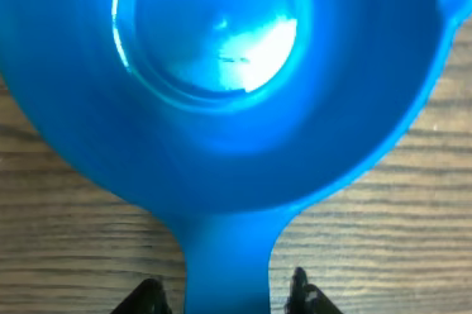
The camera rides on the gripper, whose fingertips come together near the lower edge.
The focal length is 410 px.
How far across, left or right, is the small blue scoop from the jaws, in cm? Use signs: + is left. 0.3
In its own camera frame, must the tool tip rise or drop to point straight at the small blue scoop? up
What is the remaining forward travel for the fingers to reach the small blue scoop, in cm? 4.6
